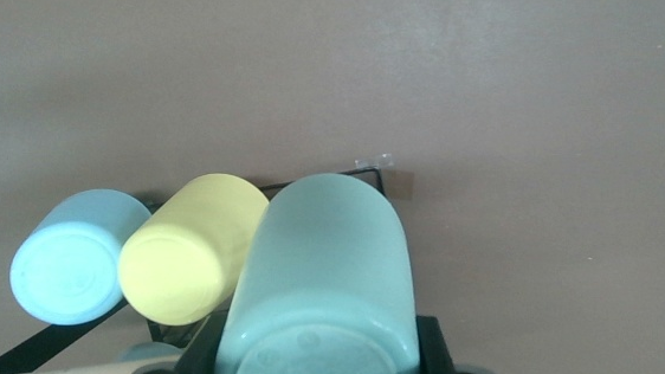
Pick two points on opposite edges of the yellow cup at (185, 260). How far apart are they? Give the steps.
Physical size: about 9.7 cm
Endpoints: (134, 309), (259, 190)
Size in the image = sqrt((259 - 134)^2 + (309 - 190)^2) = 173 px
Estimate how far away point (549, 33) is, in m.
0.36
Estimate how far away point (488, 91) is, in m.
0.37
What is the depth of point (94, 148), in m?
0.40
